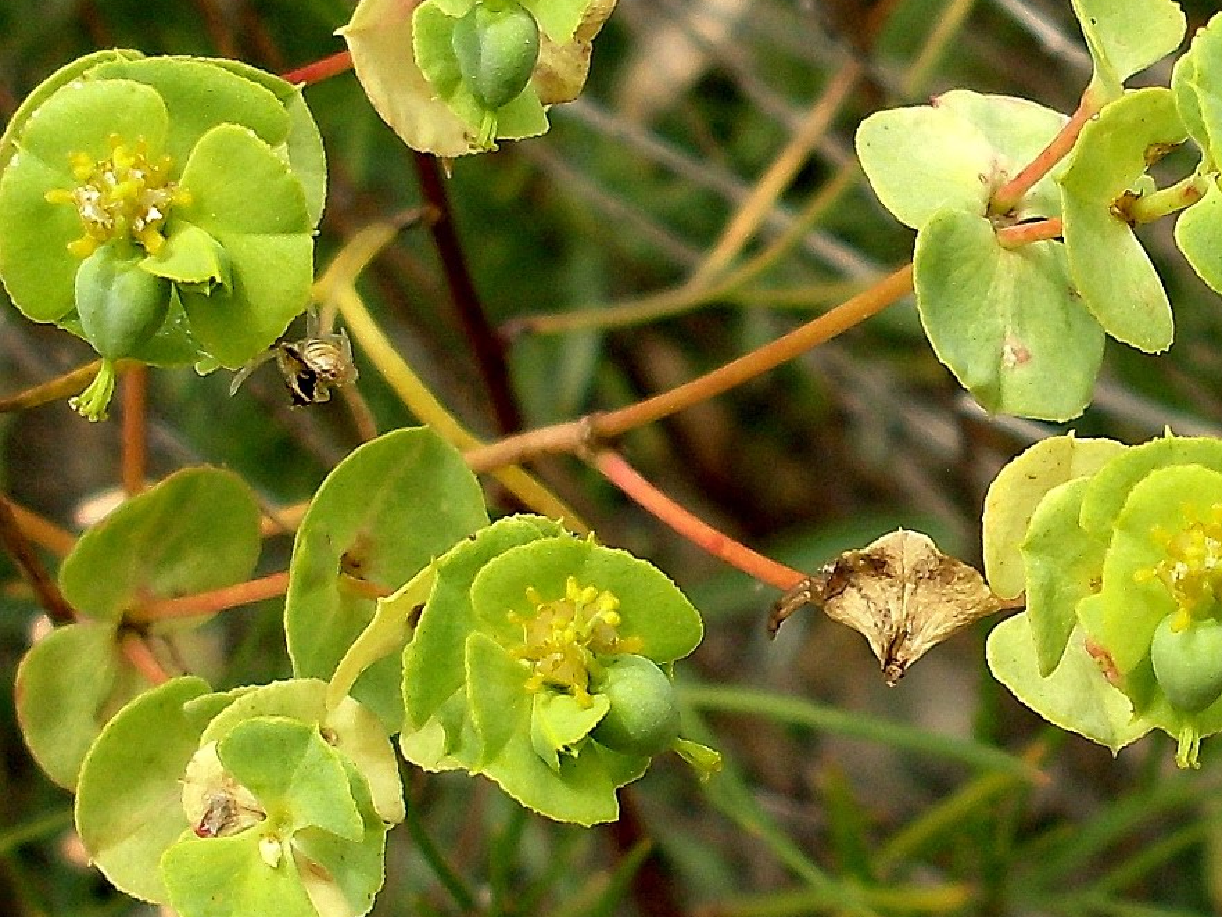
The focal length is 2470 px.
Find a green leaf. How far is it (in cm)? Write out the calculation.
Location: (375, 550)
Edge pixels: (316, 677), (430, 430)
Span in the image = sqrt((430 - 316)^2 + (677 - 430)^2) = 272 px
True span ≈ 1.1 cm
Distance from the camera = focal length * true span / span in the image = 2470 * 1.1 / 272 = 10.0 cm
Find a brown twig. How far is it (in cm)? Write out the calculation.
Location: (698, 386)
Edge pixels: (477, 469), (910, 290)
Span in the image = sqrt((910 - 477)^2 + (469 - 290)^2) = 469 px
True span ≈ 1.9 cm
Distance from the camera = focal length * true span / span in the image = 2470 * 1.9 / 469 = 10.0 cm
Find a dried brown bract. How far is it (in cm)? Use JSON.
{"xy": [896, 597], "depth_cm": 9.7}
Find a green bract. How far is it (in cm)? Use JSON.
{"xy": [1154, 587], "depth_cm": 9.1}
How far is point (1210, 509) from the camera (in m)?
0.091
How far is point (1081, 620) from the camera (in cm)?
9.1
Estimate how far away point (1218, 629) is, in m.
0.090
